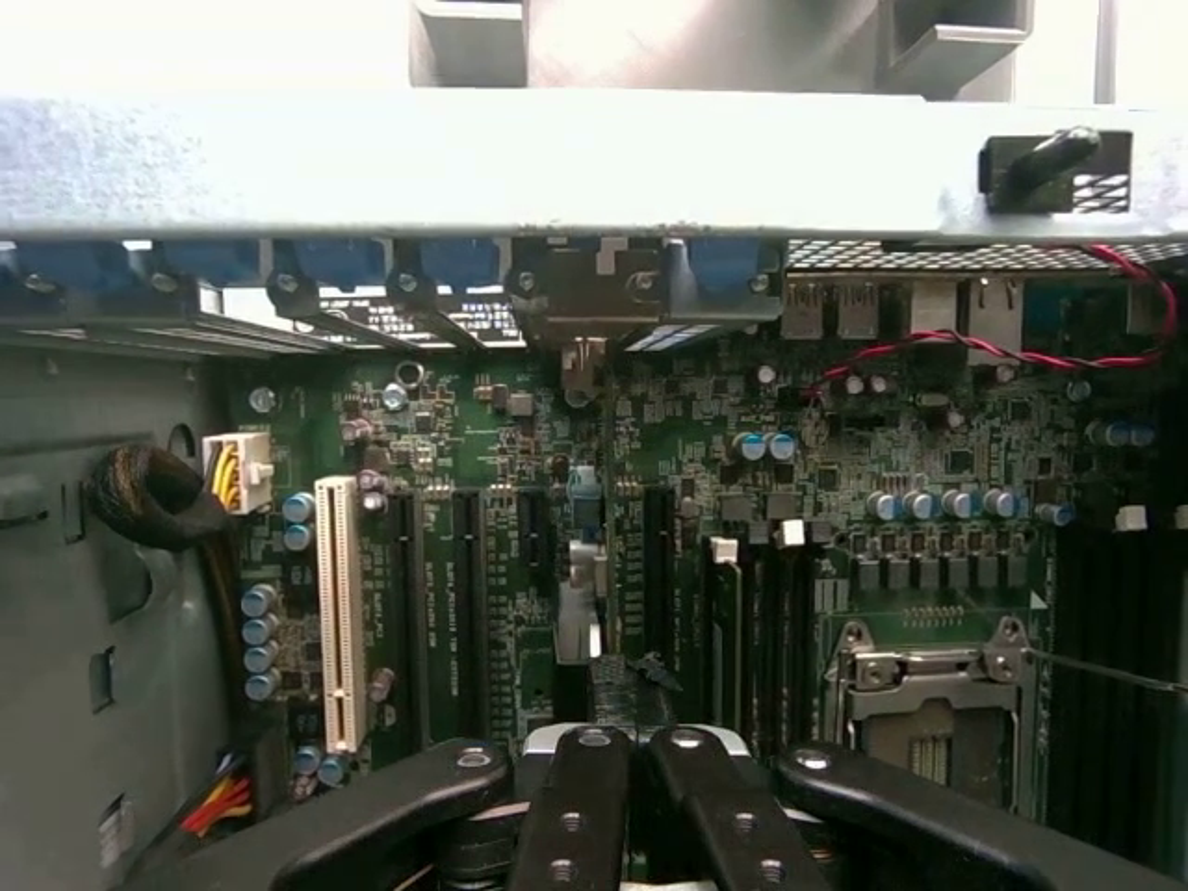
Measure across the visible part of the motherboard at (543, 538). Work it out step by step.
Physical size ≈ 27.3 cm
Edge pixels: (243, 531), (1052, 551)
Size in the image = √((1052 - 243)² + (551 - 531)²) = 809 px
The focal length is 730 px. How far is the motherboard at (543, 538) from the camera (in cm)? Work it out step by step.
Distance from the camera = focal length × physical size / size in the image = 730 × 27.3 / 809 = 24.6 cm
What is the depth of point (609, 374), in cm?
23.7
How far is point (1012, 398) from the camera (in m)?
0.246
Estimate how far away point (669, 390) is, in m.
0.240
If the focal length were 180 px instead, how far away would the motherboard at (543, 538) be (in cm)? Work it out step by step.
Distance from the camera = focal length × physical size / size in the image = 180 × 27.3 / 809 = 6.1 cm
